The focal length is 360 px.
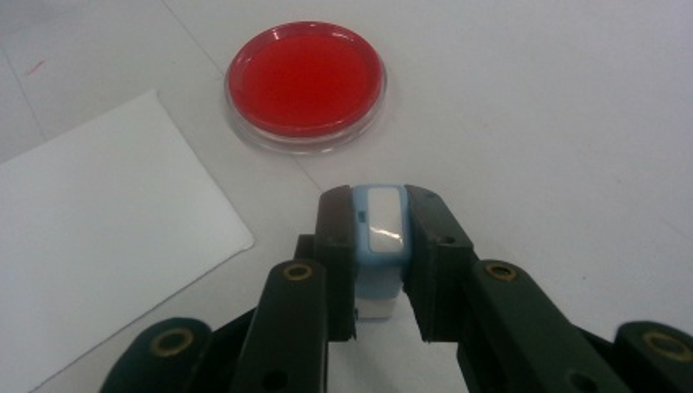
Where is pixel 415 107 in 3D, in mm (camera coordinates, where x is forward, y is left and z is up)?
(184, -36, 46)

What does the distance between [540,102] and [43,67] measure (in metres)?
0.273

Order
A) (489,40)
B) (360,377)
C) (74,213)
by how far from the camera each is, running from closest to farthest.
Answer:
(360,377) → (74,213) → (489,40)

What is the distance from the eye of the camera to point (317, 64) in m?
0.181

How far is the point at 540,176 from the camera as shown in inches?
6.46

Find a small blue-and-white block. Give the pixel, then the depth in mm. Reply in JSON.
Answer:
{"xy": [380, 238], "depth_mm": 88}

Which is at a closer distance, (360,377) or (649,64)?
(360,377)

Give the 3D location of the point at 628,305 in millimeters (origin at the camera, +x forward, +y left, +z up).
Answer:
(137, -110, -42)

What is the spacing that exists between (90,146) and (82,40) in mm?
83

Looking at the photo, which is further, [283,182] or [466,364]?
[283,182]

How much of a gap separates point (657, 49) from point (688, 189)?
0.310ft

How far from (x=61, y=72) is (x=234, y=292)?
166 mm

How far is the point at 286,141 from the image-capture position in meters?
0.161

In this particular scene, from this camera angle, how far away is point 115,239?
15.1 cm

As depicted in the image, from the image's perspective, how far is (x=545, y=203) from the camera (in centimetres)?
15.7

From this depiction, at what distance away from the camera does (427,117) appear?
181mm

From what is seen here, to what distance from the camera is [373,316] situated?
5.20 inches

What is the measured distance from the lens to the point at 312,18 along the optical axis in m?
0.217
